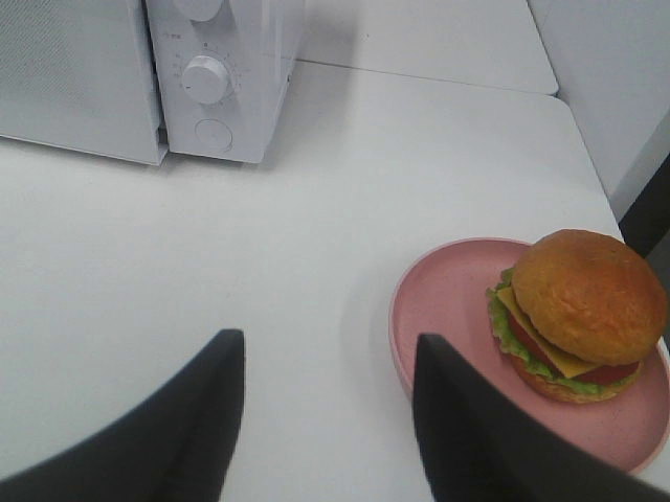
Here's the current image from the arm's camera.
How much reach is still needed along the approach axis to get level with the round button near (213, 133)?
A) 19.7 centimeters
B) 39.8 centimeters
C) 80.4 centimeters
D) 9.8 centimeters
B

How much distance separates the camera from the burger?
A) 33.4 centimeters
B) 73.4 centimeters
A

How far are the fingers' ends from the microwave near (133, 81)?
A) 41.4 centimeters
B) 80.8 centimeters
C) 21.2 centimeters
A

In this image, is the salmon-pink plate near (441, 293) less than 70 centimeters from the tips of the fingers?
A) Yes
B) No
A

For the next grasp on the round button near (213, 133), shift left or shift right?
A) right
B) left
B

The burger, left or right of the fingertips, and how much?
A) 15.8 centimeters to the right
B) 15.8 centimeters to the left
A

